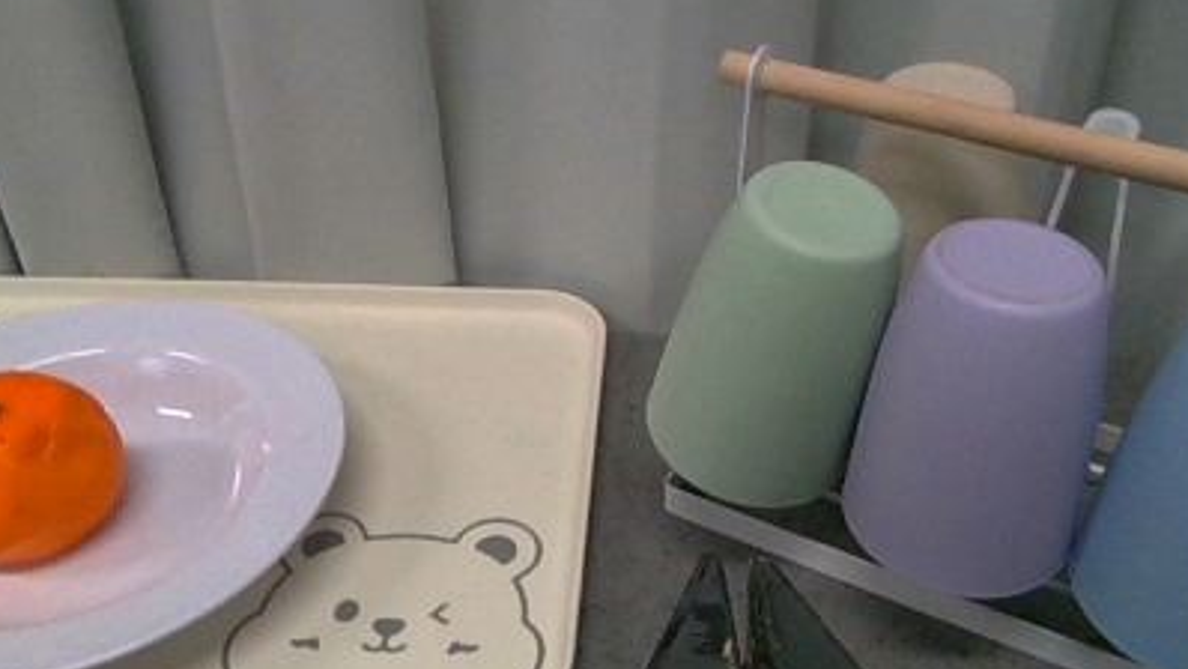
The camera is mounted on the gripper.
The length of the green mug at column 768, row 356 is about 121 millimetres.
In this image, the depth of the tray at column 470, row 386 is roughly 569 millimetres.
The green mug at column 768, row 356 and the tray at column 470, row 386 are 219 millimetres apart.
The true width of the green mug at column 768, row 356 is 66 millimetres.
